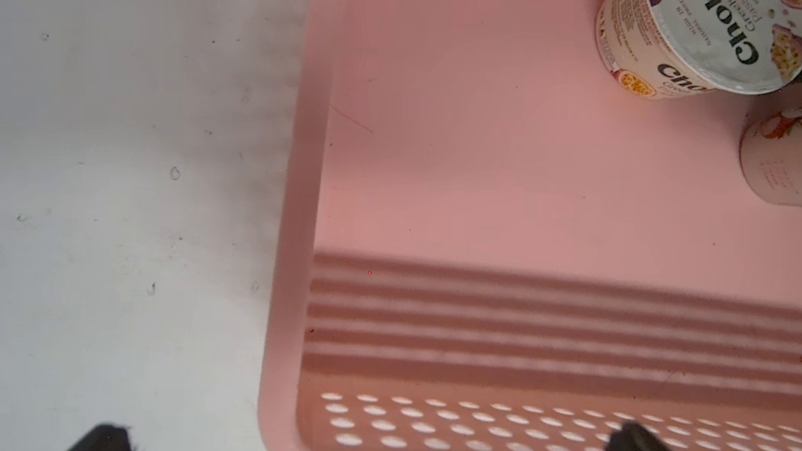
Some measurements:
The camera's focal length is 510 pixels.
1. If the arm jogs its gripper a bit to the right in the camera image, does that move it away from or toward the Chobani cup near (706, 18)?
toward
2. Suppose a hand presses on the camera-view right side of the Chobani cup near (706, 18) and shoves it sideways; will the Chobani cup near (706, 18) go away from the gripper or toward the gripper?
toward the gripper
